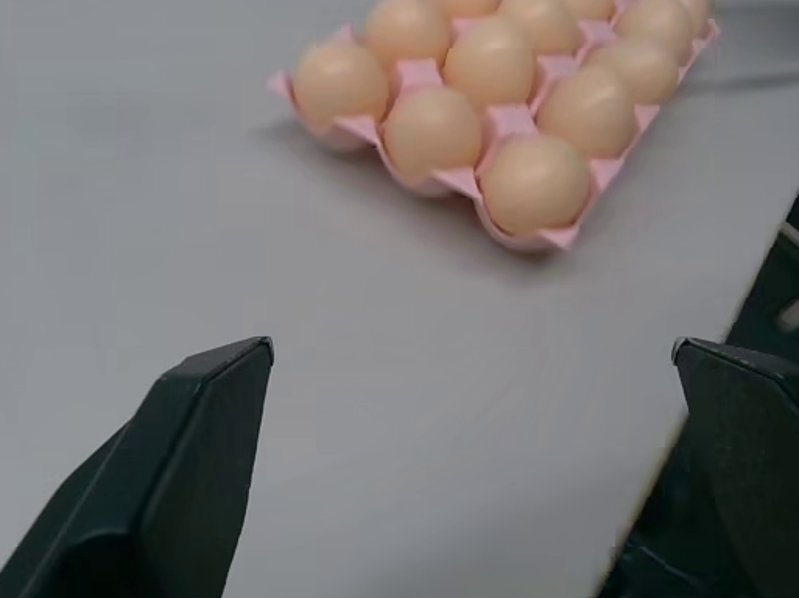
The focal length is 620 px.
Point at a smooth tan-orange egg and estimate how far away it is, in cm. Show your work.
Pixel: (535, 181)
Edge pixels: (484, 195), (588, 168)
Apparent size = √((588 - 484)² + (195 - 168)²) = 107 px
True size ≈ 3.9 cm
Distance from the camera = focal length · true size / apparent size = 620 · 3.9 / 107 = 22.6 cm
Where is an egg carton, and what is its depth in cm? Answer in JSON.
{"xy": [351, 134], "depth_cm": 24.0}
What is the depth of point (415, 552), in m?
0.17
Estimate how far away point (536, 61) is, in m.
0.27
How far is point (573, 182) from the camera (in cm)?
22.0
